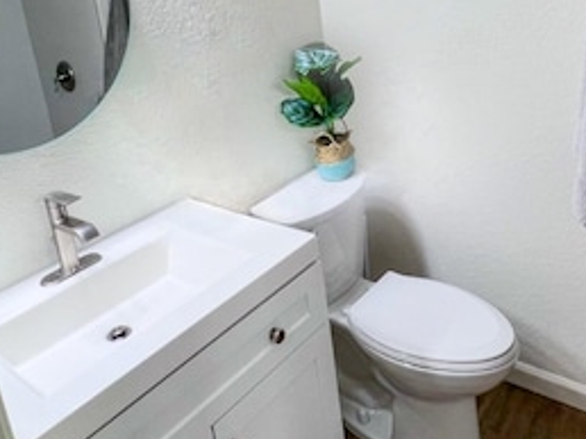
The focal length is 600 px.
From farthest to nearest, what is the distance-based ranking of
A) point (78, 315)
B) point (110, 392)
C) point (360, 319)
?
point (360, 319) → point (78, 315) → point (110, 392)

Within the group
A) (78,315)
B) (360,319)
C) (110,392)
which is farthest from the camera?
(360,319)

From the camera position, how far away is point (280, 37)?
1.78 meters

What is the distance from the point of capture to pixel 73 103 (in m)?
1.38

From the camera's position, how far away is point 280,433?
1398 mm

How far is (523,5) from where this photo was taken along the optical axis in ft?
4.92

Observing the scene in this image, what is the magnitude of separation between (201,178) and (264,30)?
1.58 ft

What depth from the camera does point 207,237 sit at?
1.46 meters

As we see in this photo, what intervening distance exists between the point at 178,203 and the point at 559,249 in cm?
109

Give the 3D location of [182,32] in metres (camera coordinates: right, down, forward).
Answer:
(-0.29, -0.50, 1.53)

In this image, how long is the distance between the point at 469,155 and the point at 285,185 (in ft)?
1.90

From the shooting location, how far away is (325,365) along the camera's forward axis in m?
1.49

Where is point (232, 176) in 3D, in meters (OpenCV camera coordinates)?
(-0.18, -0.14, 1.77)

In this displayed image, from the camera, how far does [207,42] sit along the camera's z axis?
1.59 m

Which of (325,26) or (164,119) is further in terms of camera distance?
(325,26)

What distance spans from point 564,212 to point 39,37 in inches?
57.0

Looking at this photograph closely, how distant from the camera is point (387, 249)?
2.15m

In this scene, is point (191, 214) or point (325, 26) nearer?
point (191, 214)

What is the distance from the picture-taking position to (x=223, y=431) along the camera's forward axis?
125 centimetres

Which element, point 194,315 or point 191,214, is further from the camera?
point 191,214

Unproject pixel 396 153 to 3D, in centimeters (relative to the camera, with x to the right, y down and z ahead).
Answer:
(34, -23, 195)

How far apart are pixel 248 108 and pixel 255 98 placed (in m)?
0.04

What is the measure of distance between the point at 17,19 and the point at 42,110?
21 cm
